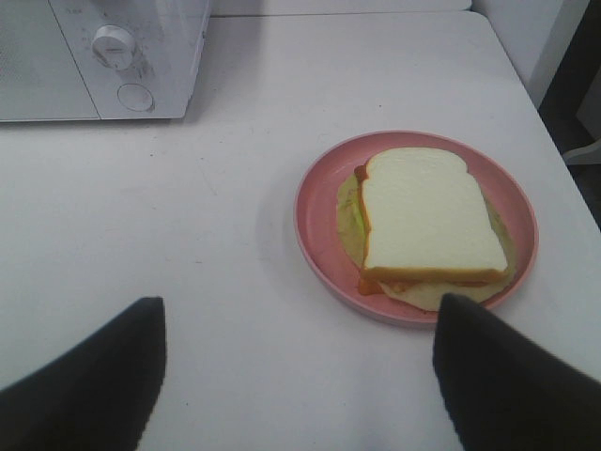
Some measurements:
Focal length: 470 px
how far away is the round pink plate at x=317, y=187 from the camera in this shot
Answer in cm. Just the number.
44.0
Camera distance of the sandwich at x=427, y=217 in cm? Just the number.
37.1
how far between the sandwich at x=427, y=217 and point x=27, y=224
Answer in cm. Just the number.
36.1
